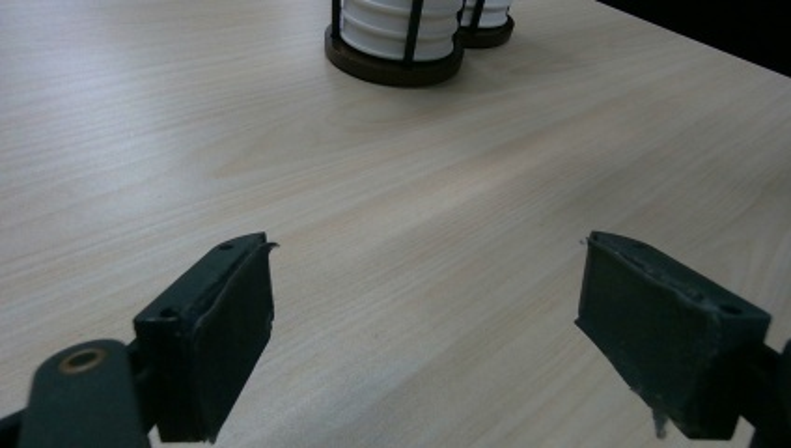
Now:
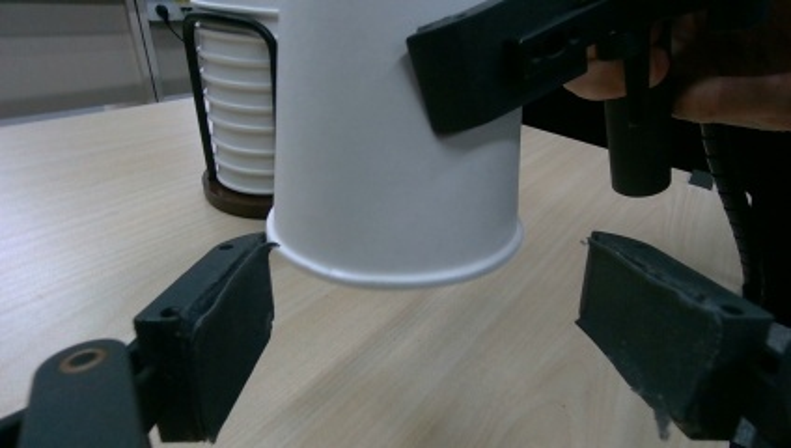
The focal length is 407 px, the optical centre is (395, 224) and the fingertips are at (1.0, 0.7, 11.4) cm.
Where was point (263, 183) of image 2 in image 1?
[395, 46]
